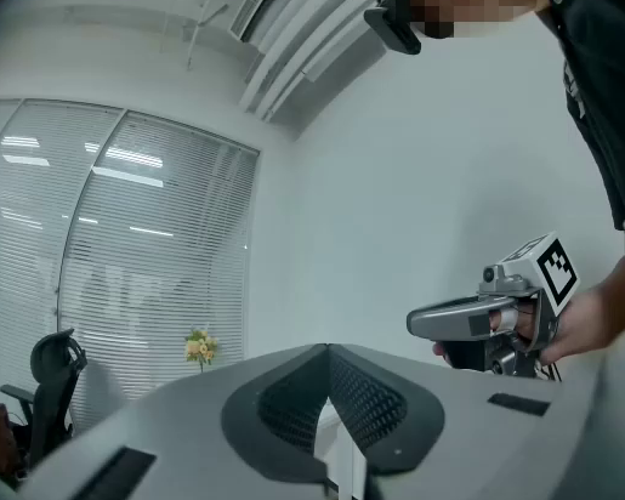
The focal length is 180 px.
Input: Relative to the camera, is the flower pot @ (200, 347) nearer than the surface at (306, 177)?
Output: Yep.
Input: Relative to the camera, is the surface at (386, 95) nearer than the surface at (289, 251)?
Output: Yep.
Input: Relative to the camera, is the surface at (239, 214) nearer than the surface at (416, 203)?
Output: Nope.
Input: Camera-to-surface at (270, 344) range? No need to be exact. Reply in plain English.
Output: 1.14m or so.
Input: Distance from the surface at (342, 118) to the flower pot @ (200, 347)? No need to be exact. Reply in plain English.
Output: Close to 1.71m.
